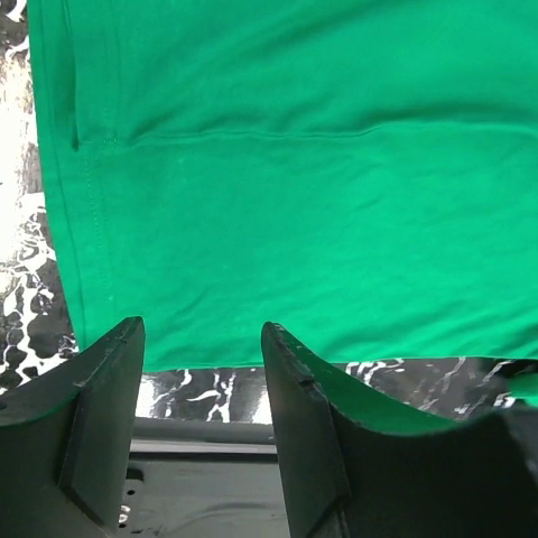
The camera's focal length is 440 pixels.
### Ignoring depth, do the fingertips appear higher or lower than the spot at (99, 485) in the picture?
higher

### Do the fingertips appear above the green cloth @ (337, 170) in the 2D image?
no

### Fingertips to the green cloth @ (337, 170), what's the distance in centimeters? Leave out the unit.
16.4

